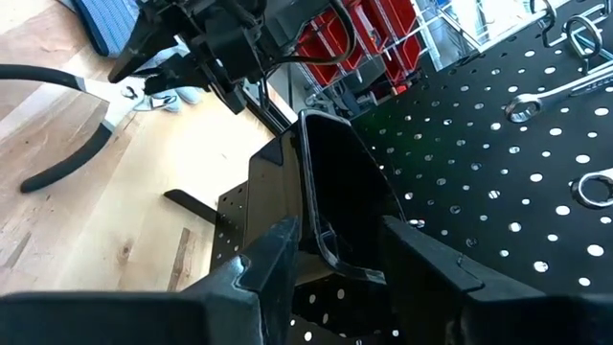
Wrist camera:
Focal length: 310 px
pixel 139,188 camera range	318 mm
depth to pixel 34,64	282 mm
est. distance pixel 139,188 to pixel 149,167	34 mm
pixel 149,167 z-depth	343 mm
